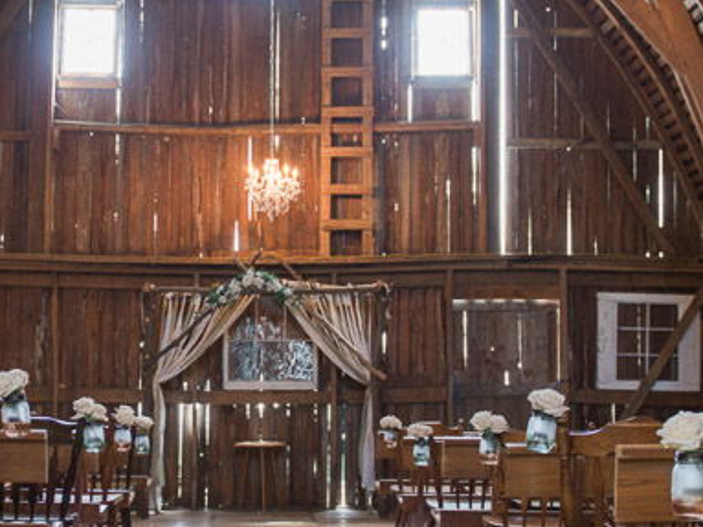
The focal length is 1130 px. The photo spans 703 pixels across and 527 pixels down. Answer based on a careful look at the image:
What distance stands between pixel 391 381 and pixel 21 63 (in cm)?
580

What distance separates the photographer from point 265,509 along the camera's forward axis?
41.1 feet

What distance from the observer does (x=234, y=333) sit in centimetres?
1297

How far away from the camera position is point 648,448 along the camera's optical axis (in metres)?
4.12

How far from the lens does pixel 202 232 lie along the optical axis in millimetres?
13352

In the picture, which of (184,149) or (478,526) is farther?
(184,149)

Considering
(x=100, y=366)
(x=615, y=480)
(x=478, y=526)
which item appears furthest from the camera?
(x=100, y=366)

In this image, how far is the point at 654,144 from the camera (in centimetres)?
1367

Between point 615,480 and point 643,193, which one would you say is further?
point 643,193

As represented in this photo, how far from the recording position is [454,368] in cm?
1301

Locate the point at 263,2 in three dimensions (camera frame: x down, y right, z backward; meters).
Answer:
(-3.19, -1.08, -13.85)

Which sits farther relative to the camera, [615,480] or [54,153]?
[54,153]

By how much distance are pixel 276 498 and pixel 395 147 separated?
4399mm

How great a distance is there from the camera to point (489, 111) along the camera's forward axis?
13.7 meters

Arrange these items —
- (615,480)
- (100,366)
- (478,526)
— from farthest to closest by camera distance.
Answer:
(100,366), (478,526), (615,480)

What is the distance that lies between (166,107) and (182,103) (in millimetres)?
205

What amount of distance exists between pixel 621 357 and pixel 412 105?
3858mm

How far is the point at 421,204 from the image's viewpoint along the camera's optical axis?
13.6m

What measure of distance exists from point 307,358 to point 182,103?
3.46 metres

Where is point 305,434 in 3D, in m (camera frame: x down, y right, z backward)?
(1.97, -0.53, -12.95)

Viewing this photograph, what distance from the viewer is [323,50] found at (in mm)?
13697

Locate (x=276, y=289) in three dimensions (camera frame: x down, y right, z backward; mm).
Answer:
(288, -843, -12572)

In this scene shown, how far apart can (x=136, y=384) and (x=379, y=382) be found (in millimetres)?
2793
